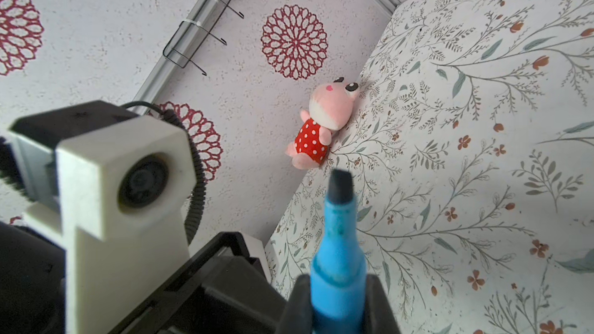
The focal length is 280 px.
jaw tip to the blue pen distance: 0.035 m.
